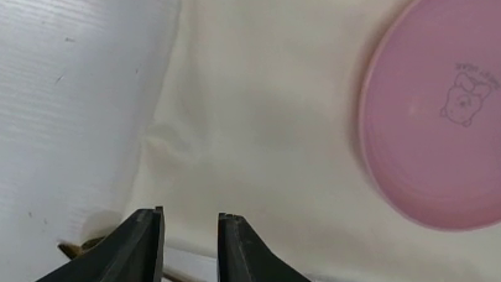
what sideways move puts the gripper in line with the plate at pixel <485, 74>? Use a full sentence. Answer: The side-to-side move that centers the gripper on the plate at pixel <485, 74> is 8.5 inches right.
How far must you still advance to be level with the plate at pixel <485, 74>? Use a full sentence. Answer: Counting only the direction the gripper points, the plate at pixel <485, 74> is ahead of the jaw tips by 8.1 inches.
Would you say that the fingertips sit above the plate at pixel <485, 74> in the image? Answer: No.
